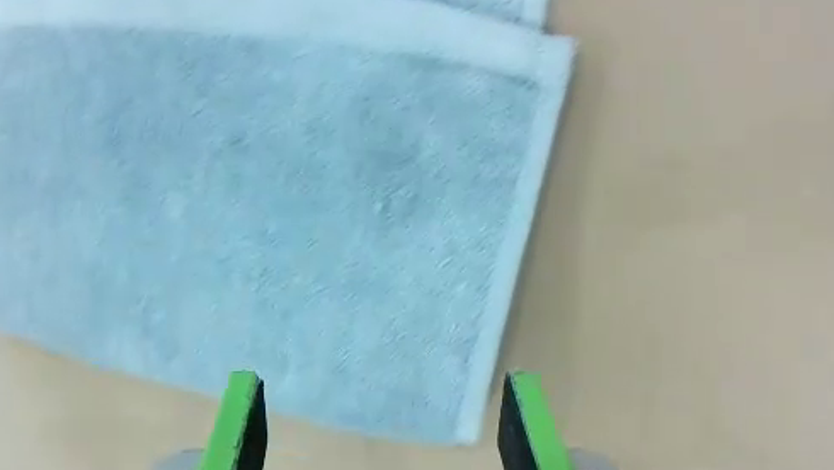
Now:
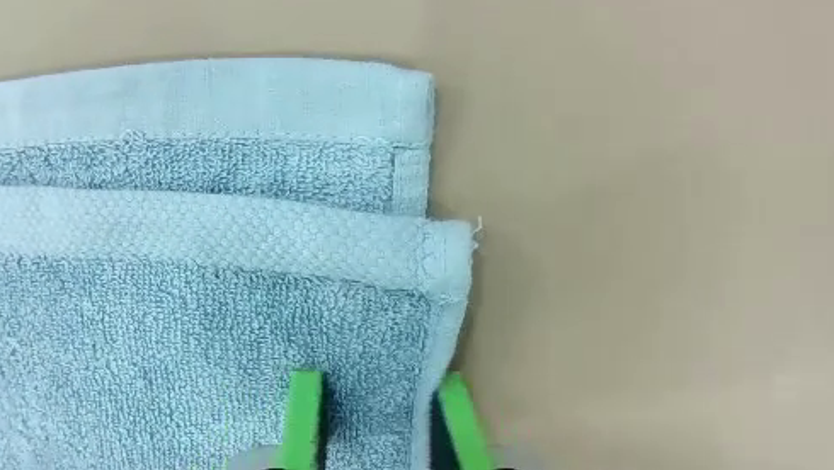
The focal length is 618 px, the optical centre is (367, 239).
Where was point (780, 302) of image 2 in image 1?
[783, 143]
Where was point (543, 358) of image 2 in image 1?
[610, 150]
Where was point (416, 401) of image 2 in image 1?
[516, 167]
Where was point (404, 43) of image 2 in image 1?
out of view
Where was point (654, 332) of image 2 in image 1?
[689, 145]
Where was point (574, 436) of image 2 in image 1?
[627, 220]
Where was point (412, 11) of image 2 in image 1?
out of view
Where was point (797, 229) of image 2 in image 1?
[796, 90]
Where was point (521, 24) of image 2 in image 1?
out of view
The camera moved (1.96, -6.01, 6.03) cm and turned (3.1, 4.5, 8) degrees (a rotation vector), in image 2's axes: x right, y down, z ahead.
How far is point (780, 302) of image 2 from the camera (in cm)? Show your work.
In image 1: (783, 143)
Lens distortion: too large to triangulate
Depth ≈ 13.8 cm
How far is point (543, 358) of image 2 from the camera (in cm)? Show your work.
In image 1: (610, 150)
Lens distortion: too large to triangulate
Depth ≈ 15.0 cm
